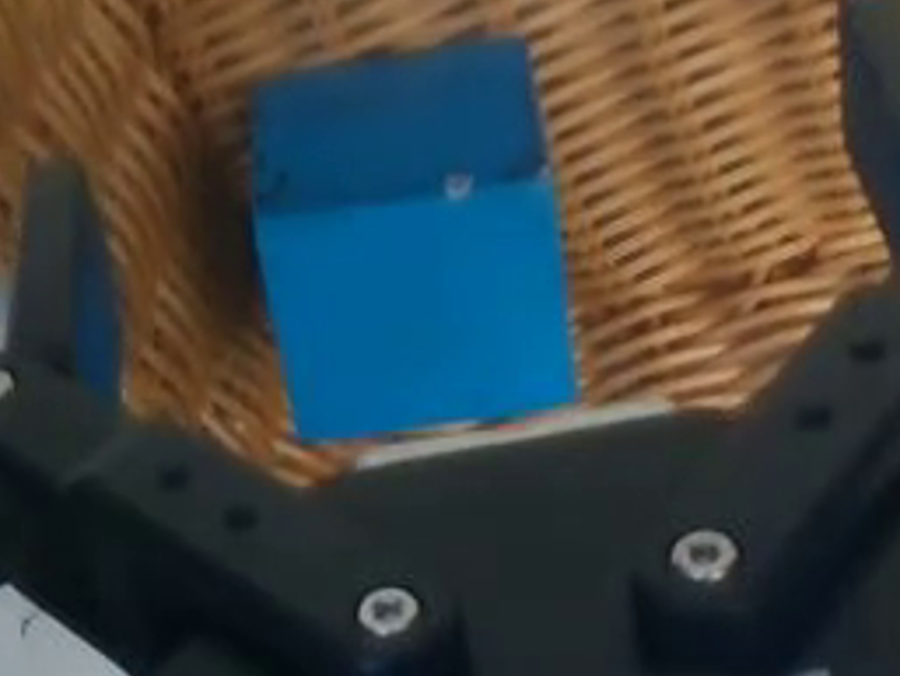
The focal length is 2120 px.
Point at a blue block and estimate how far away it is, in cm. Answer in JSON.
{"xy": [407, 201], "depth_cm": 34.9}
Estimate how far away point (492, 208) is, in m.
0.348
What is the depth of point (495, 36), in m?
0.388
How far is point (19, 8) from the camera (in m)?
0.357
